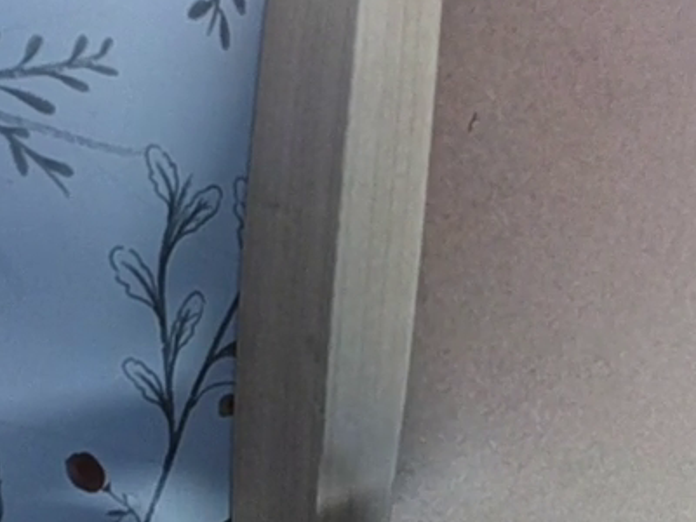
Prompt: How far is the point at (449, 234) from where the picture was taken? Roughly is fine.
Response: The depth is 0.11 meters.

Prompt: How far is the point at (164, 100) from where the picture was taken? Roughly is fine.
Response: The depth is 0.09 meters.

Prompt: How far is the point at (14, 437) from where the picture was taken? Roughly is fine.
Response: The depth is 0.08 meters.

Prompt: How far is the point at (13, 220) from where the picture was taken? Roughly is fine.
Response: The depth is 0.07 meters.

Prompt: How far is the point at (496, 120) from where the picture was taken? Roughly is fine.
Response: The depth is 0.11 meters.

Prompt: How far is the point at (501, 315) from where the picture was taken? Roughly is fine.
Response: The depth is 0.12 meters.

